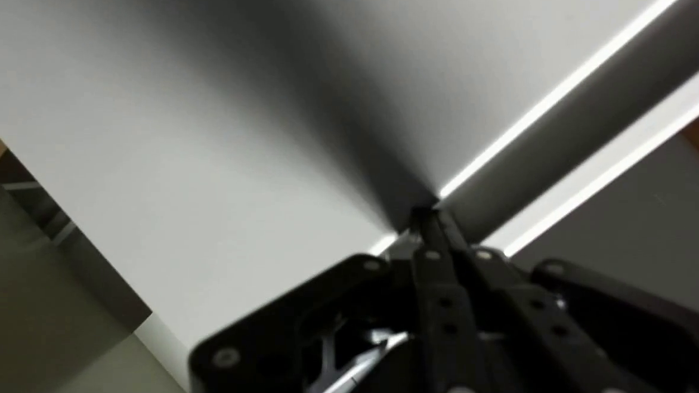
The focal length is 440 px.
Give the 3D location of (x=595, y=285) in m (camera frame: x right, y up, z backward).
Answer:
(0.064, -0.023, -0.114)

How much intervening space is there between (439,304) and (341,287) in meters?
0.027

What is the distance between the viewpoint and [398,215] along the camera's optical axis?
189mm

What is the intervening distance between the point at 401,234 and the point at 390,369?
106 millimetres

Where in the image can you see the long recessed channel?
(586, 119)

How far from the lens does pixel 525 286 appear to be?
0.352 feet

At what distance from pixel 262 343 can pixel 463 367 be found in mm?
42

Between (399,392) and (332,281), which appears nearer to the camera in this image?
(399,392)

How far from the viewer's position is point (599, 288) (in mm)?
113

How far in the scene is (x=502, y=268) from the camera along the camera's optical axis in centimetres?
12.4

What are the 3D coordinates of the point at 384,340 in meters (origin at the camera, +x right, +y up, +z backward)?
(0.010, -0.042, -0.126)

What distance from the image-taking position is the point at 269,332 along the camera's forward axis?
97 mm

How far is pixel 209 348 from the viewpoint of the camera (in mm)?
92

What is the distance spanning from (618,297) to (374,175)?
10.1 centimetres

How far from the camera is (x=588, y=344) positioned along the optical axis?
8.5cm

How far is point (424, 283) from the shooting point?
11.4 cm
